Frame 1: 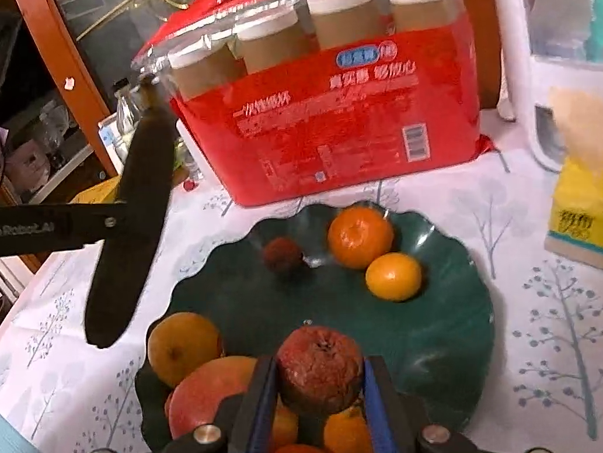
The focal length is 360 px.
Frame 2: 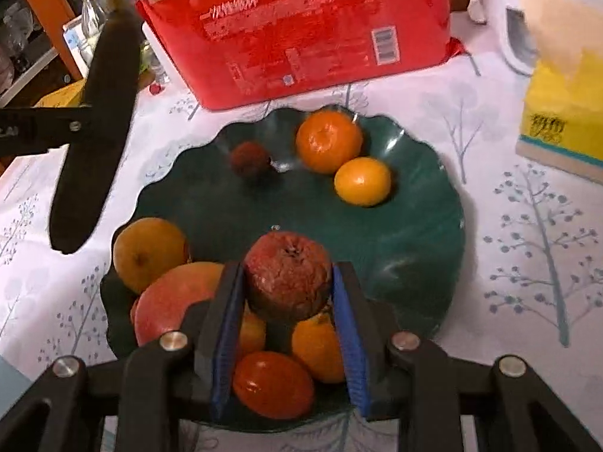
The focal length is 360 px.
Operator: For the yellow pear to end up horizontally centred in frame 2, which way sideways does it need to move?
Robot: right
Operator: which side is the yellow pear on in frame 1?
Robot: left
